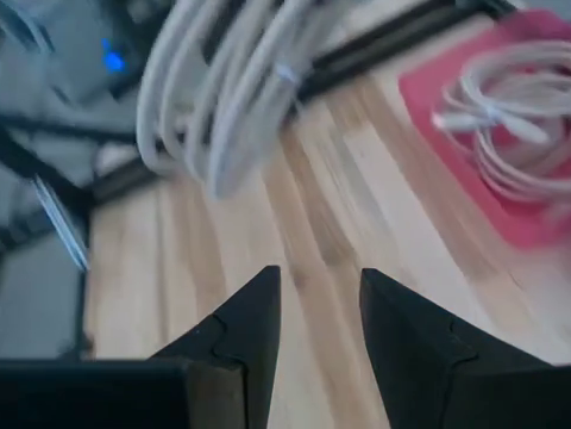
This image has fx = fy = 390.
[INFO] distant one of the point at (372, 246), the point at (543, 255): The point at (372, 246)
[INFO] the point at (371, 91) camera distance: 58.6 cm
[INFO] less depth (the point at (515, 103) vs the point at (507, 70)): The point at (515, 103)
[INFO] the point at (496, 41) camera distance: 47.7 cm
[INFO] estimated depth of the point at (44, 368): 3.6 cm
[INFO] 3D dist the point at (496, 41) to the point at (372, 246): 29.8 cm
